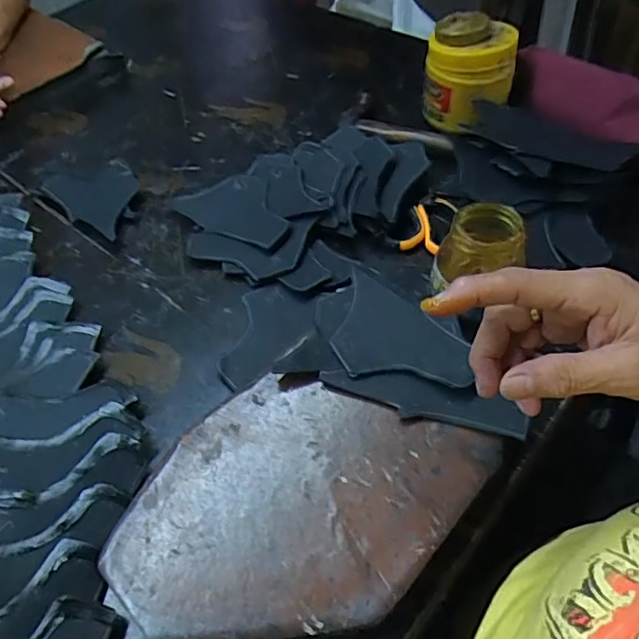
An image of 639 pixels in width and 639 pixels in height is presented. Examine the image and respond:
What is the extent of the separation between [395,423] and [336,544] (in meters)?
0.09

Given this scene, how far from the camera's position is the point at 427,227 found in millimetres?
517

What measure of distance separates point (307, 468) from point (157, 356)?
17.4cm

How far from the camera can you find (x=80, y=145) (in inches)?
26.72

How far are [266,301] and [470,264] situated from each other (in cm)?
18.2

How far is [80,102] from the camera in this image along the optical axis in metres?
0.74

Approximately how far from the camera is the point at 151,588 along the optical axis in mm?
321

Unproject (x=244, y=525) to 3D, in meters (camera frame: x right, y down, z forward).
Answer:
(-0.047, 0.130, 0.344)

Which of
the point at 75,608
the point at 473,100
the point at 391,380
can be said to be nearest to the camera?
the point at 75,608

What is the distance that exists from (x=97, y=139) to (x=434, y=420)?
55.9 centimetres

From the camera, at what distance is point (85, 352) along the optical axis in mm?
449

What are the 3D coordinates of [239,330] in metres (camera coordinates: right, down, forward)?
(-0.069, 0.009, 0.471)

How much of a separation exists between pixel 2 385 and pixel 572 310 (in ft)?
1.34

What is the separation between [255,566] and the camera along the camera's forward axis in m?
0.33

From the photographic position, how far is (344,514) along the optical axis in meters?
0.34

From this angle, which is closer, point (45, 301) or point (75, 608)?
point (75, 608)

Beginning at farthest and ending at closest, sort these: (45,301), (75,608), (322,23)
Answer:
(322,23) > (45,301) > (75,608)

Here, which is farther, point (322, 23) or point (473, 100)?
point (322, 23)

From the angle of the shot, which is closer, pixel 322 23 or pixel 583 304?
pixel 583 304

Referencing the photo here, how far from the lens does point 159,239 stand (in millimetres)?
558

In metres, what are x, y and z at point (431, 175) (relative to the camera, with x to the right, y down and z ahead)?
(0.111, -0.142, 0.542)

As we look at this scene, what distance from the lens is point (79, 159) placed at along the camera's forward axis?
651 millimetres

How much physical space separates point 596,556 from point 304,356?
8.77 inches
